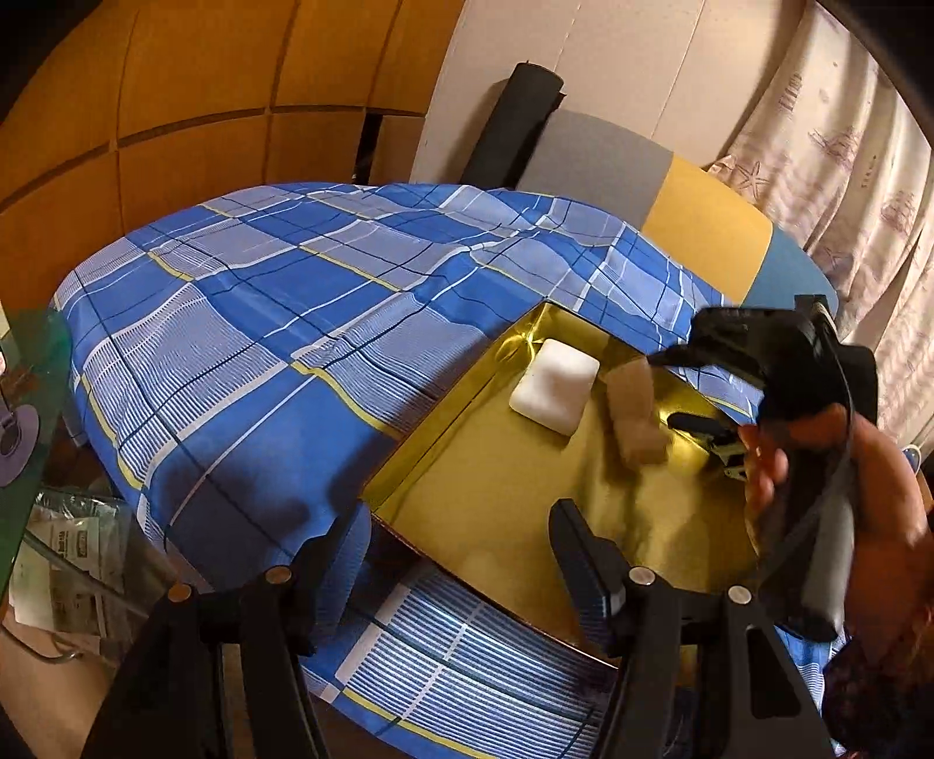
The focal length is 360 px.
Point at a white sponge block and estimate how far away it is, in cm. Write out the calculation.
Position in the image: (553, 391)
Endpoints: (526, 370), (587, 400)
Apparent span = sqrt((587 - 526)**2 + (400 - 370)**2) = 68 px
Actual span ~ 5.6 cm
Depth = focal length * actual span / apparent span = 360 * 5.6 / 68 = 29.6 cm
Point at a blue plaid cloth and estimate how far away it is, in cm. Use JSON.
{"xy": [261, 341], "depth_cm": 26.2}
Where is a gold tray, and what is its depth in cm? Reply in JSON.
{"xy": [468, 488], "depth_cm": 22.0}
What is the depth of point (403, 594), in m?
0.168
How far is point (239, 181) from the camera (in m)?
0.574
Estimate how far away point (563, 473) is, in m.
0.249
